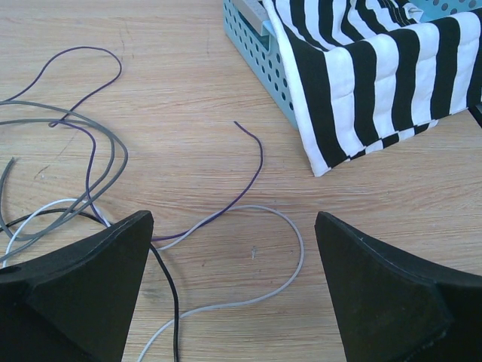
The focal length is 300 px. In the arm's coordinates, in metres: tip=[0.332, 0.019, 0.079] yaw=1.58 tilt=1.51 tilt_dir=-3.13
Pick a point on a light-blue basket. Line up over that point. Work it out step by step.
Light-blue basket: at (248, 19)
Going straight down, the gripper lands at: (238, 270)
Gap right in the picture ≈ 0.010 m
Gap up in the picture ≈ 0.197 m
Picture right, in the arm's axes = (cos(yaw), sin(yaw)) = (cos(1.58), sin(1.58)) = (-0.009, 1.000)
Picture up, in the arm's axes = (-sin(yaw), cos(yaw)) = (-1.000, -0.009)
Move = gap right × picture right + gap up × picture up = 0.010 × (-0.009, 1.000) + 0.197 × (-1.000, -0.009) = (-0.197, 0.008) m
Goal = tip + move = (0.332, 0.019) + (-0.197, 0.008) = (0.135, 0.027) m
Length of the move = √((-0.197)² + 0.008²) = 0.197 m
Lined up before moving (within 0.02 m)? 0.197 ≥ 0.02, so no
